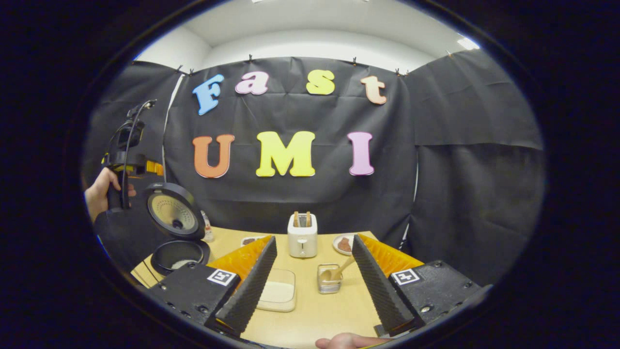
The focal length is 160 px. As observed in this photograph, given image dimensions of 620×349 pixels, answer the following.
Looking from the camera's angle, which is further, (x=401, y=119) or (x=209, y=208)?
(x=401, y=119)

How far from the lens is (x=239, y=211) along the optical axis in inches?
35.22

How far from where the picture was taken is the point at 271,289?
0.386 metres

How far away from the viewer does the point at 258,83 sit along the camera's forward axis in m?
0.844

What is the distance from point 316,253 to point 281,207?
0.409 meters

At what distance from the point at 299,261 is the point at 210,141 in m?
0.948

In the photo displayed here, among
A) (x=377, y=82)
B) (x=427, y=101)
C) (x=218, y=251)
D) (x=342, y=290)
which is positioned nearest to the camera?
(x=342, y=290)

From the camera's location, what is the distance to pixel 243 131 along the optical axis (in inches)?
34.45

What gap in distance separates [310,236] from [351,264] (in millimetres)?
228

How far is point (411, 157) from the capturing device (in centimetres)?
97.9

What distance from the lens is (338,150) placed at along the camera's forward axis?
0.946 m

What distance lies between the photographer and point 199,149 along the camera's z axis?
0.818 m

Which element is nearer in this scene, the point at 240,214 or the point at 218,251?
the point at 218,251

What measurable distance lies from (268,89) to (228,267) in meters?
1.111

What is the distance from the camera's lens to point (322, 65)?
886 millimetres

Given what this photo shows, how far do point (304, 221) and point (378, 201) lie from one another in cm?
56.4

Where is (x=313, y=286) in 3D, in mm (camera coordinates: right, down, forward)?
(2, 434, 419)

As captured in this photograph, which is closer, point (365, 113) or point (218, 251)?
point (218, 251)

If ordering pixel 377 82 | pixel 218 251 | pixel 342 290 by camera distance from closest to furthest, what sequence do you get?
pixel 342 290
pixel 218 251
pixel 377 82

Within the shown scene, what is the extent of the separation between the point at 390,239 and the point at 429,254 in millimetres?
368

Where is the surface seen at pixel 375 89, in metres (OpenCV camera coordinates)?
(0.475, -0.758, 0.941)

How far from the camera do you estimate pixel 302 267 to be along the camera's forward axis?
533mm

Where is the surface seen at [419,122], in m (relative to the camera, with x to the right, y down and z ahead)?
(0.807, -0.475, 0.908)
